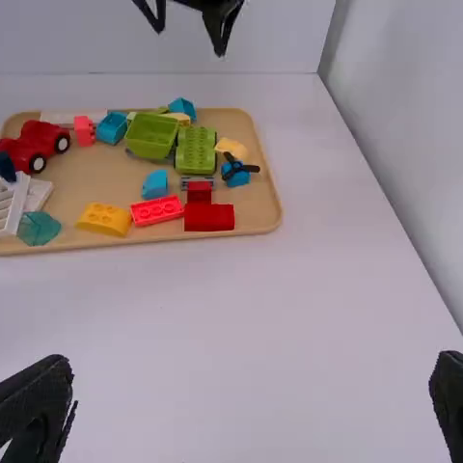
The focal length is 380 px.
If the teal block at (37, 229) is going to bump into the pink-red block at (156, 211) by moving sideways, it has to move which way in the picture, right or left?
[A] right
[B] left
A
For a person standing where the camera is and facing the same way, which hand, right or left, is nearer to the teal block at (37, 229)?
[A] right
[B] left
B
